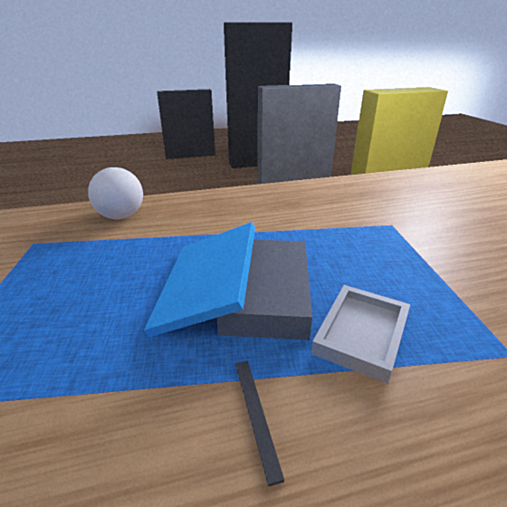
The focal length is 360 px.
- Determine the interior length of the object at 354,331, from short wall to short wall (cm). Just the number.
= 7.6
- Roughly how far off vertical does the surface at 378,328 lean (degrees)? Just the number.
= 90
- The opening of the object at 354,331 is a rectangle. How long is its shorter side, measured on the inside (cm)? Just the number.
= 5.1
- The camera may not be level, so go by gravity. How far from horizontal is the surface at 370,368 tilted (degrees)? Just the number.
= 89
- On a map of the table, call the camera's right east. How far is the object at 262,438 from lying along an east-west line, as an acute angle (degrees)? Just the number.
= 76
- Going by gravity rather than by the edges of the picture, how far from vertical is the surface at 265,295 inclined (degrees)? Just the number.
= 90
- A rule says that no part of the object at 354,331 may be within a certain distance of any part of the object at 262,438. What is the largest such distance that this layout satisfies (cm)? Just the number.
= 5.5
